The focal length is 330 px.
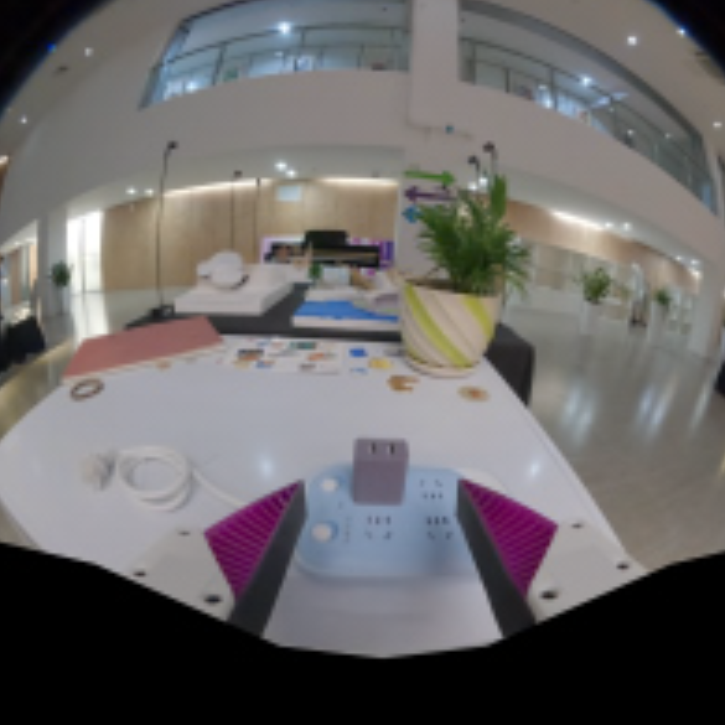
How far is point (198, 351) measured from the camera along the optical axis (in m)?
0.58

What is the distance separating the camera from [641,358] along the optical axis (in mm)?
3356

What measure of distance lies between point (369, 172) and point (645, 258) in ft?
18.90

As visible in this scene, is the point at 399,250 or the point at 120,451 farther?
the point at 399,250

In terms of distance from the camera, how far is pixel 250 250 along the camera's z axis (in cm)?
519.0

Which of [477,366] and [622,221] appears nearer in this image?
[477,366]

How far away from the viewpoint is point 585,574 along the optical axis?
59 millimetres

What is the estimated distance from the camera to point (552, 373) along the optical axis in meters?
2.69

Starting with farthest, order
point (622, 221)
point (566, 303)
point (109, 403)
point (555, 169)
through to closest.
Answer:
point (566, 303) > point (622, 221) > point (555, 169) > point (109, 403)

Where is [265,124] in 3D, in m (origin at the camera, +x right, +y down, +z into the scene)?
(-1.162, -2.715, 2.843)

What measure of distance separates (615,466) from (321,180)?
5.36 meters

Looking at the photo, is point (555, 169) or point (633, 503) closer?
point (633, 503)

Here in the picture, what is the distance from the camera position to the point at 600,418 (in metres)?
1.93

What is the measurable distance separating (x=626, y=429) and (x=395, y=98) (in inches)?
152.49

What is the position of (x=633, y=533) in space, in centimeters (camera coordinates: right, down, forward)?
(124.8, 80.9, 92.1)

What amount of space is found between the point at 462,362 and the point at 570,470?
0.849 ft

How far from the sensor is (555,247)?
4692mm

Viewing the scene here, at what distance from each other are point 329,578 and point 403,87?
4004mm

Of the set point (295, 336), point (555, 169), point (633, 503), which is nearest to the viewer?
point (295, 336)

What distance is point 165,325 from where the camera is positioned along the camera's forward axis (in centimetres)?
70.2

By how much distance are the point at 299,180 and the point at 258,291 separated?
4.62m

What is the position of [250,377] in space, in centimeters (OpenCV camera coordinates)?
(-18.2, 2.4, 50.9)

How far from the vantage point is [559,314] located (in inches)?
200.61
